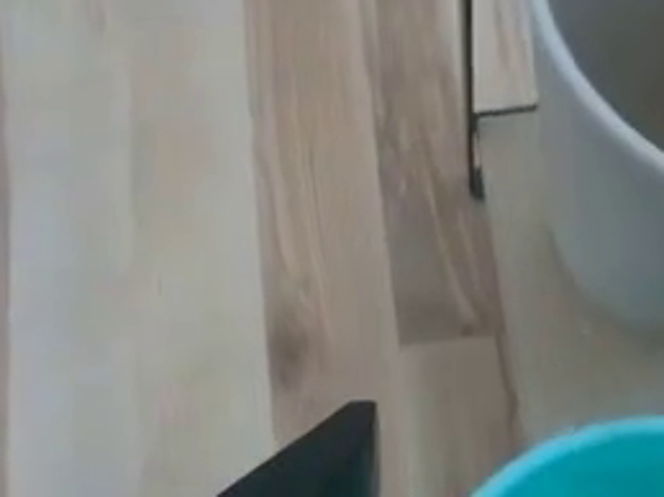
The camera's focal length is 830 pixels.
Q: Estimate the distance between the camera and point (67, 434).
A: 0.283 metres
Q: Depth of point (493, 280) from the viewer?
A: 0.274 metres
Q: At what distance from the camera does point (321, 170) appear?
A: 0.297 metres
Q: Tell me the distance from the camera to point (57, 32).
A: 0.335 metres
Q: Estimate the camera's range to point (326, 244).
A: 0.288 metres
